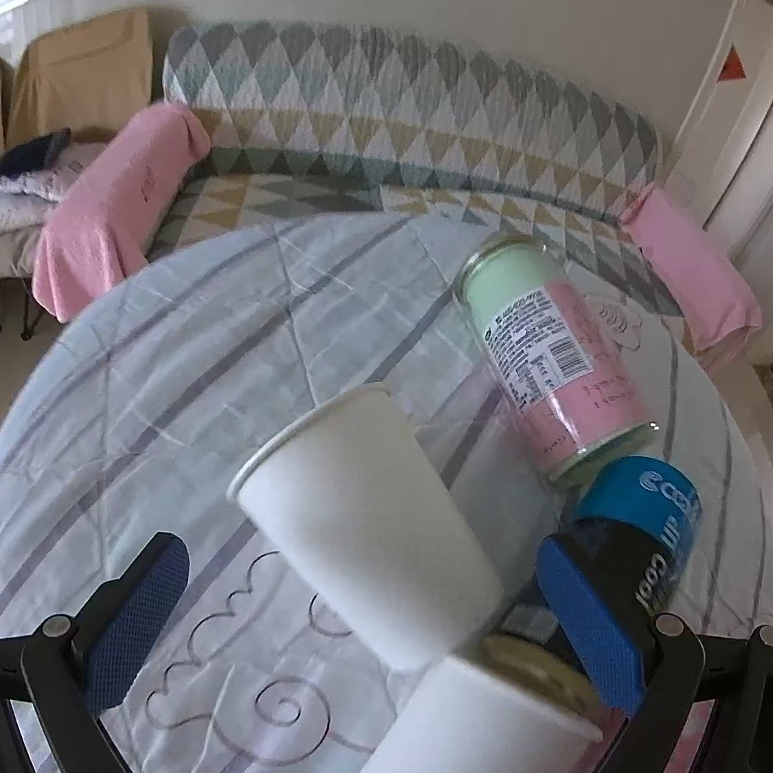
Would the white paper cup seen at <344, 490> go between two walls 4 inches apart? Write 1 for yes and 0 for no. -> 1
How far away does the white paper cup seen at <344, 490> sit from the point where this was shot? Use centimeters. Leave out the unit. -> 12.6
